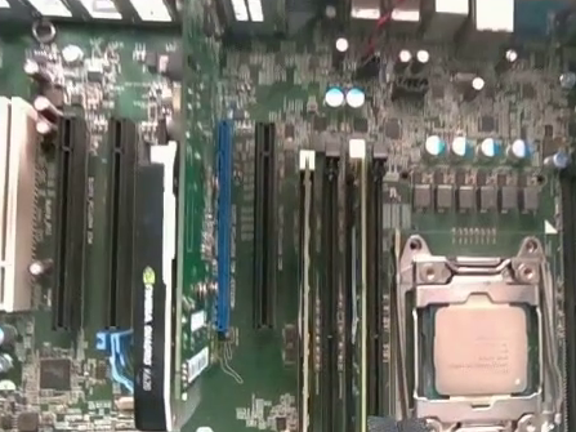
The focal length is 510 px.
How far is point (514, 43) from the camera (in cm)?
24.5
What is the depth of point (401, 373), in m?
0.228
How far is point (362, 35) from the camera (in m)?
0.234
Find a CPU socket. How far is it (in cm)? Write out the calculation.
Position in the image: (474, 316)
Edges: (400, 346), (557, 346)
Span in pixels = 557 − 400 = 157 px
Actual span ≈ 7.3 cm
Distance from the camera = focal length × actual span ÷ span in pixels = 510 × 7.3 ÷ 157 = 23.7 cm
